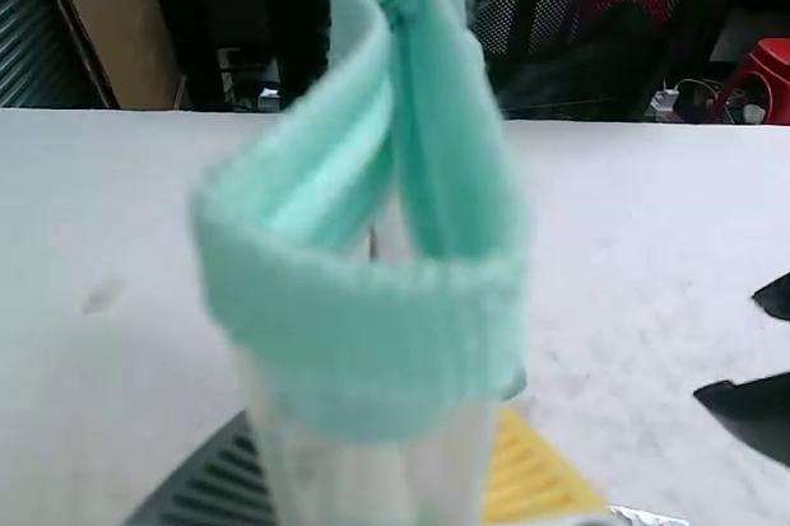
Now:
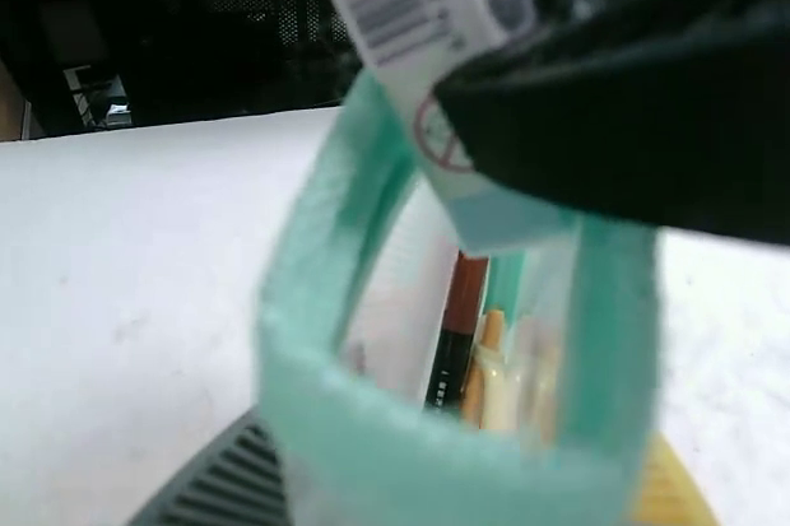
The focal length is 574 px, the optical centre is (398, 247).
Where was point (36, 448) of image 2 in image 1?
[175, 393]
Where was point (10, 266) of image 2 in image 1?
[171, 223]
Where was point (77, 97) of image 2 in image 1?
[224, 75]
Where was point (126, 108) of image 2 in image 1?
[276, 93]
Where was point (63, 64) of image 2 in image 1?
[219, 44]
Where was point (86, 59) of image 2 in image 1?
[238, 42]
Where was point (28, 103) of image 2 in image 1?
[183, 77]
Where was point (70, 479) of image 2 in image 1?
[201, 428]
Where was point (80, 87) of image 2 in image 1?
[229, 66]
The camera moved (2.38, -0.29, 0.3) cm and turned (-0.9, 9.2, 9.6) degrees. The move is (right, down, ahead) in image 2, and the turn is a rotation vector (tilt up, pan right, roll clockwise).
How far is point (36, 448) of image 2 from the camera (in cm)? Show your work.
In image 1: (175, 393)
Lens distortion: small
With the camera's turn undone = (175, 393) rotated by (0.9, -9.2, -9.6) degrees = (93, 440)
Disparity in x = 93 - 36 = 57 px
Pixels from centre = 93 - 398 = -305 px
Depth = (focal length * move right - pixels from centre * move ahead) / disparity = (574 * 2.38 - (-305) * 0.3) / 57 = (1366.12 - (-91.5)) / 57 = 1457.62 / 57 = 25.6 cm
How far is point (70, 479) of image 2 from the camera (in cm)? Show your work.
In image 1: (201, 428)
Lens distortion: small
With the camera's turn undone = (201, 428) rotated by (0.9, -9.2, -9.6) degrees = (128, 470)
Disparity in x = 128 - 70 = 58 px
Pixels from centre = 128 - 398 = -270 px
Depth = (focal length * move right - pixels from centre * move ahead) / disparity = (574 * 2.38 - (-270) * 0.3) / 58 = (1366.12 - (-81)) / 58 = 1447.12 / 58 = 25.0 cm
